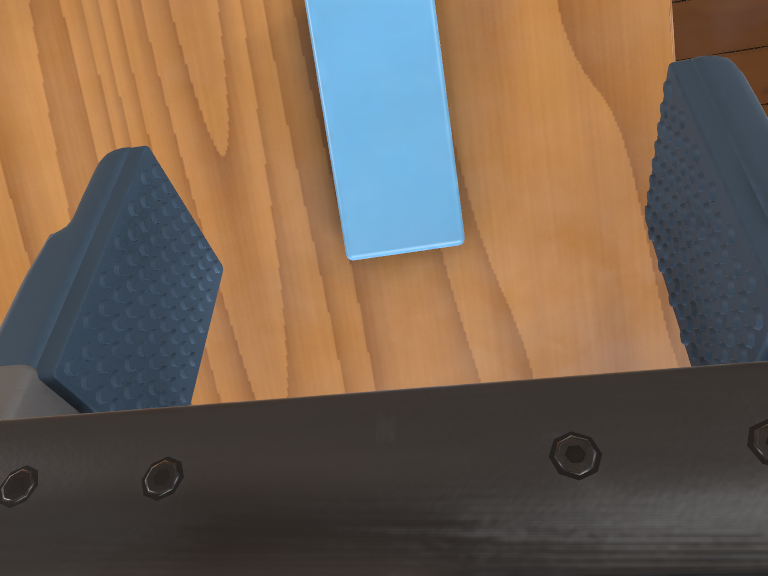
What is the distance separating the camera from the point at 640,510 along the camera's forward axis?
0.057m

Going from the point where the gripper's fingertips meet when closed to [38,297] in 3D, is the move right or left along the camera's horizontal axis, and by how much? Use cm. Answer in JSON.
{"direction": "left", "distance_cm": 5.9}

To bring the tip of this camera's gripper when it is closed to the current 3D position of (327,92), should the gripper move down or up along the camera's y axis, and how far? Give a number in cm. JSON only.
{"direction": "up", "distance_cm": 8.7}

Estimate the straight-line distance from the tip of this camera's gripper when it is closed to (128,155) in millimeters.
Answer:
54

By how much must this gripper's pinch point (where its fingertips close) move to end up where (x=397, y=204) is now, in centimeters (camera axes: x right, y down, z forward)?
(0.3, -2.6, 23.4)

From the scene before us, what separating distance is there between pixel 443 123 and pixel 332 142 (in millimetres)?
63

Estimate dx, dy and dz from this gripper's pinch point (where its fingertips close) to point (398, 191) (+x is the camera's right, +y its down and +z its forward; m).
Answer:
(0.004, -0.033, 0.233)

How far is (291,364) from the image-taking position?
0.417m

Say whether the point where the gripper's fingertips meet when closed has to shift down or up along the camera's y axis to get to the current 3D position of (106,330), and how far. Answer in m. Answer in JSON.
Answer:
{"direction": "down", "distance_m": 0.028}

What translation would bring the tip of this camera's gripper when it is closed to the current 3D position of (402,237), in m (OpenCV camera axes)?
(0.006, -0.008, 0.238)

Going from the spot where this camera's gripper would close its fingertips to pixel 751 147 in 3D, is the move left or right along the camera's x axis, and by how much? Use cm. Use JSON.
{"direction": "right", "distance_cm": 4.7}

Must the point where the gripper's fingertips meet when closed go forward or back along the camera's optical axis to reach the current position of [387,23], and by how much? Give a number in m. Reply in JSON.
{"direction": "forward", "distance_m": 0.216}

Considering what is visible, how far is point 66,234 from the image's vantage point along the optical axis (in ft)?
0.361

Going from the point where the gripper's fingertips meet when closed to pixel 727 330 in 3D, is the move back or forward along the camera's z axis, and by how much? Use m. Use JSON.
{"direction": "back", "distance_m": 0.039}

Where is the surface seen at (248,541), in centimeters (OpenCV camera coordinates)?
(-1.3, 2.5, 6.3)

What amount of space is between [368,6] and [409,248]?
0.438ft

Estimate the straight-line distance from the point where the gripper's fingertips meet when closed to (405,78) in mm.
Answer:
240

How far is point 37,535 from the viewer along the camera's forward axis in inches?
2.67

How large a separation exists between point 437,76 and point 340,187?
0.081m

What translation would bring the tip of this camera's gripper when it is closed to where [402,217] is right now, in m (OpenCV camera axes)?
(0.006, -0.019, 0.236)
